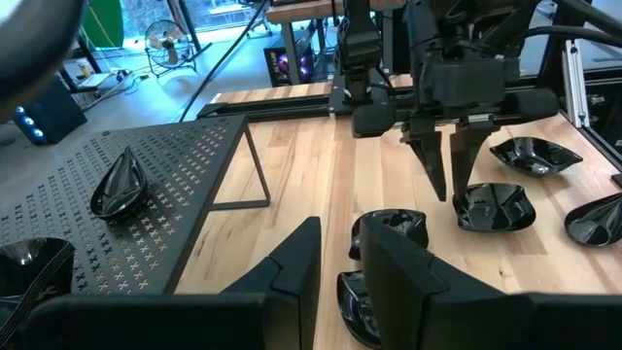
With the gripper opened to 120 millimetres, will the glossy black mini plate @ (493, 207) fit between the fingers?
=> Yes.
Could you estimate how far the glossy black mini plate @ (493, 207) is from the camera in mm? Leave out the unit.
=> 388
